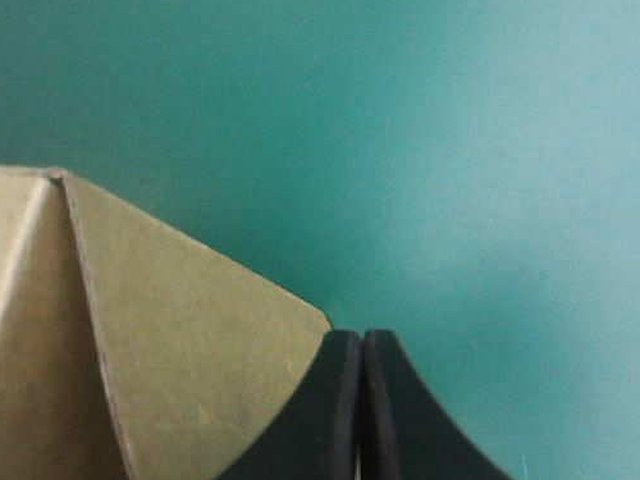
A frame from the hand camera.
**What's the camera depth reading for the point at (420, 304)?**
The depth is 27.6 cm.

**what depth is the point at (310, 183) at**
Depth: 29.2 cm.

**Camera distance of the point at (480, 455)?**
I'd say 8.0 cm.

